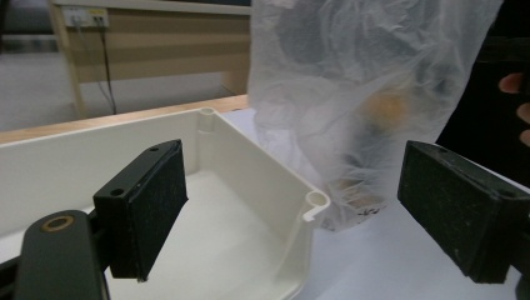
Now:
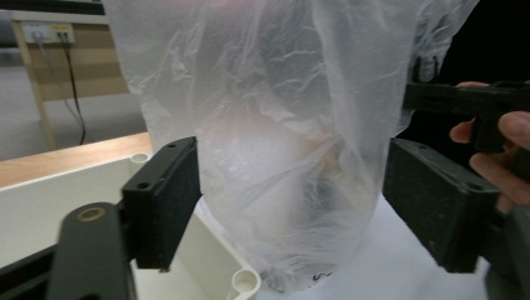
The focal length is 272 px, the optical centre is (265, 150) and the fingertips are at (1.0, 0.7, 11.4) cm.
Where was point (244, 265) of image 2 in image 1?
[314, 189]
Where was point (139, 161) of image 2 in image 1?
[208, 113]
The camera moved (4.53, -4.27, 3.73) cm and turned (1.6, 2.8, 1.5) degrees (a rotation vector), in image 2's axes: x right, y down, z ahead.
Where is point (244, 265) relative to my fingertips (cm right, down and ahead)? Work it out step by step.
In image 1: (314, 189)
Lens distortion: small
Corrected for the turn = (314, 189) rotated by (-1.6, -2.8, -1.5) degrees = (302, 195)
Shift in y = 195 - 265 = -70 px
Pixels from centre = 195 - 150 = 45 px
Depth = (focal length * move down - pixels from centre * move ahead) / shift = (272 * (-4.27) - 45 * 3.73) / (-70) = (-1161.44 - 167.85) / (-70) = -1329.29 / (-70) = 19.0 cm
Right of the camera = (x - centre x) * depth / focal length = (244 - 265) * 19.0 / 272 = -1.5 cm
Down from the camera = (y - centre y) * depth / focal length = (265 - 150) * 19.0 / 272 = 8.0 cm
Offset = (right, down, depth) - fingertips = (-1.5, 8.0, 19.0) - (1.0, 0.7, 11.4) = (-2.5, 7.3, 7.6) cm
Between the fingers? no
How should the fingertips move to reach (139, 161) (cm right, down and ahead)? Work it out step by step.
In image 1: (208, 113)
Lens distortion: small
Corrected for the turn = (208, 113) rotated by (-1.6, -2.8, -1.5) degrees = (193, 122)
Shift in x = 193 - 139 = 54 px
Pixels from centre = 193 - 265 = -72 px
Depth = (focal length * move right - pixels from centre * move ahead) / shift = (272 * 4.53 - (-72) * 3.73) / 54 = (1232.16 - (-268.56)) / 54 = 1500.72 / 54 = 27.8 cm
Right of the camera = (x - centre x) * depth / focal length = (139 - 265) * 27.8 / 272 = -12.9 cm
Down from the camera = (y - centre y) * depth / focal length = (161 - 150) * 27.8 / 272 = 1.1 cm
Offset = (right, down, depth) - fingertips = (-12.9, 1.1, 27.8) - (1.0, 0.7, 11.4) = (-13.9, 0.4, 16.4) cm
Between the fingers? no
